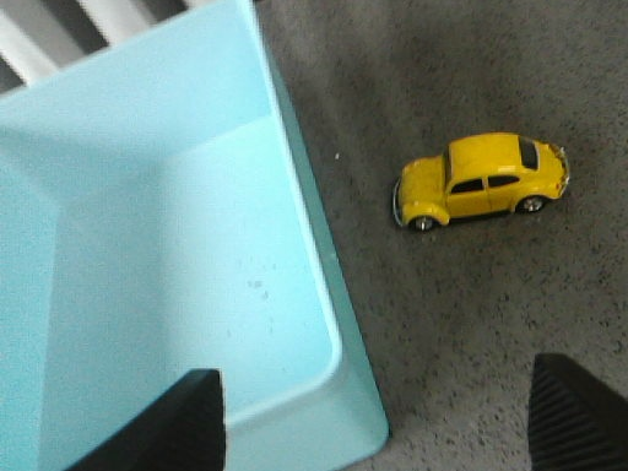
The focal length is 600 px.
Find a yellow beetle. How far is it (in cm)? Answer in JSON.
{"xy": [492, 172], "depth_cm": 36.4}
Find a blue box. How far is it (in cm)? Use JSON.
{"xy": [167, 249], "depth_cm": 45.0}
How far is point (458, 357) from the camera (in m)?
0.337
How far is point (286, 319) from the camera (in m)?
0.383
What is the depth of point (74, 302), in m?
0.444
